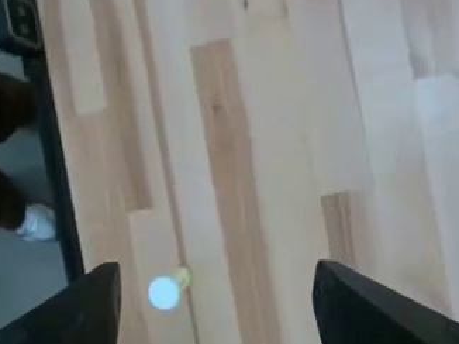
sideways and up-down end effector shift to the greenish bottle near (164,293): left 2 cm, down 14 cm
the greenish bottle near (164,293) camera distance: 37 cm
